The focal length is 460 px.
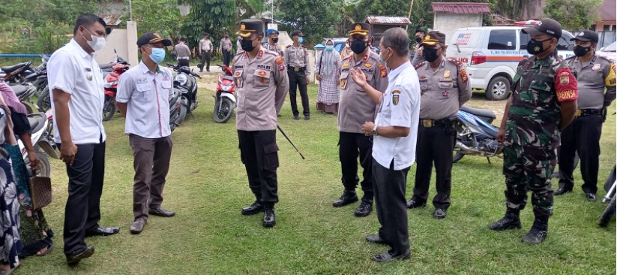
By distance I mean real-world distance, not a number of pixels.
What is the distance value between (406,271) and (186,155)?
3986 millimetres

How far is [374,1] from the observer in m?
23.5

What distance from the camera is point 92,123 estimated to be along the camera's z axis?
127 inches

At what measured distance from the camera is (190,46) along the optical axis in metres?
20.9

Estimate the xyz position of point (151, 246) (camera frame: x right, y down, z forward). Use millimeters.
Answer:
(-1238, 858, 3613)

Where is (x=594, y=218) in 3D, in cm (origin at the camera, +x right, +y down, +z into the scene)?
(260, 73, 418)

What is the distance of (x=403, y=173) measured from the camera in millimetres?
3146

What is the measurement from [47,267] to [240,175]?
8.15 ft

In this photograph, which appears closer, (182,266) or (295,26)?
(182,266)

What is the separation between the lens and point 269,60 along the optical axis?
3963 mm

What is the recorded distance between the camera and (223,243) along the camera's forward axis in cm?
367

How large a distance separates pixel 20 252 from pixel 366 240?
2.52m

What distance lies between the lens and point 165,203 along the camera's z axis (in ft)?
15.0

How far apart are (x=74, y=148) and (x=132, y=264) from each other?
0.93 m

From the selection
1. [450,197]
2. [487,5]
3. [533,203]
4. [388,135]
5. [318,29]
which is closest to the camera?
[388,135]

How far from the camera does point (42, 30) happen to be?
60.5 feet

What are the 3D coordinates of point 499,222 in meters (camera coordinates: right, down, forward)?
(1.63, 0.72, 3.91)

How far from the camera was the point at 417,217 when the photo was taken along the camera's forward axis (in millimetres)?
4172

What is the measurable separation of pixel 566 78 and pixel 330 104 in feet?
21.2

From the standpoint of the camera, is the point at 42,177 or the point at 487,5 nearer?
the point at 42,177

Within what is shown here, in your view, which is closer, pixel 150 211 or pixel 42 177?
pixel 42 177

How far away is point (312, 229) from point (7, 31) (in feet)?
66.0

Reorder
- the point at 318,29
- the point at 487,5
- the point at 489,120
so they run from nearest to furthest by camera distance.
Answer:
the point at 489,120 → the point at 487,5 → the point at 318,29
